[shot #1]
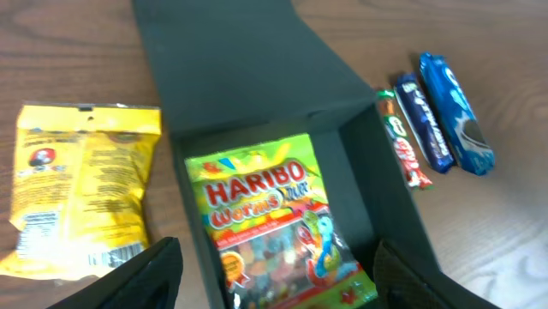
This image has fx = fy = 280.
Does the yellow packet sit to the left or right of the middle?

left

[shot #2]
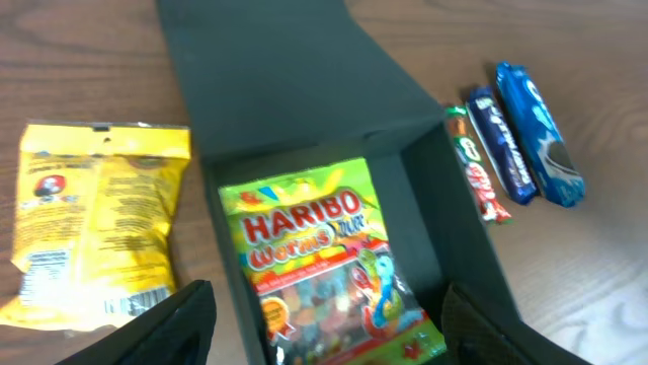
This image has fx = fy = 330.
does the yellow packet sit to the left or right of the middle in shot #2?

left

